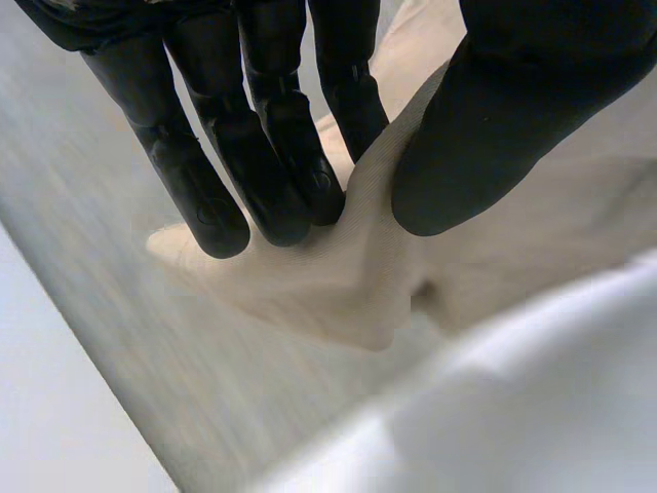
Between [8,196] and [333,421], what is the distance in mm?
599

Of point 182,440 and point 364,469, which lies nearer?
point 364,469

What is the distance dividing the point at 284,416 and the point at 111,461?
23.3cm

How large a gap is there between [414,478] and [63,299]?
550 millimetres

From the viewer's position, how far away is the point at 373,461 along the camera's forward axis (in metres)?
0.486

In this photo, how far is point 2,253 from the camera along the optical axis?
1.906 feet

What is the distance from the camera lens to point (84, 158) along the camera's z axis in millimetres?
611

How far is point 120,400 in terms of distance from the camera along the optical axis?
0.600 meters

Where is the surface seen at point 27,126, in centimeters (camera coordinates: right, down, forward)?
(-46.2, -18.8, 61.0)

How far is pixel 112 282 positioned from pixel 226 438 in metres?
0.291

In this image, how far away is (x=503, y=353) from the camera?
1.652ft

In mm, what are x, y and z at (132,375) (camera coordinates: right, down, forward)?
(-296, 189, 603)

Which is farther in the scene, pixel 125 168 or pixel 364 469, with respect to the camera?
pixel 125 168

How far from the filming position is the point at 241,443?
0.603m

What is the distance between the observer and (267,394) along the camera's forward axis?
1.988 ft

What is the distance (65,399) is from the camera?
511 mm

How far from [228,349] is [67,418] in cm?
21.4

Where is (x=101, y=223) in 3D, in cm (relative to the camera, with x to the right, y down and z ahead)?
(-34.7, -4.0, 60.9)

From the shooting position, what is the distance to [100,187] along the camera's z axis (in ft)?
2.002

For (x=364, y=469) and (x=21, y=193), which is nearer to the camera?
(x=364, y=469)

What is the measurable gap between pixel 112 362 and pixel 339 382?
0.344 metres
